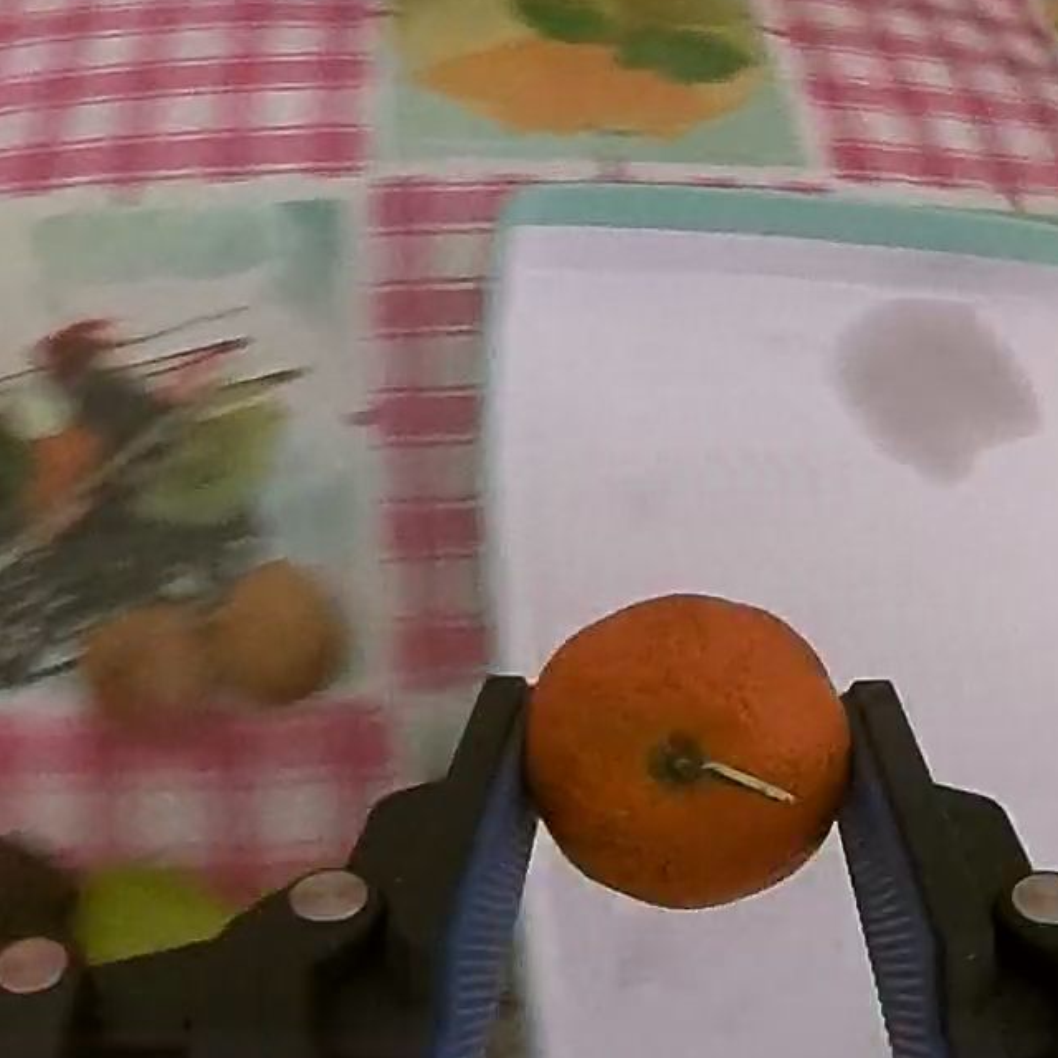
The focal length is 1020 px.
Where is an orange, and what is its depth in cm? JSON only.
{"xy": [671, 688], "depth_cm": 9.8}
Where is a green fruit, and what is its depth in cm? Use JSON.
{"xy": [139, 911], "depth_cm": 14.3}
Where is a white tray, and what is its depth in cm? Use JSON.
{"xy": [1057, 478], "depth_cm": 25.7}
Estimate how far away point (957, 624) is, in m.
0.23
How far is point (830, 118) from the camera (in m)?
0.28
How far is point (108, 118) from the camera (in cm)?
22.6
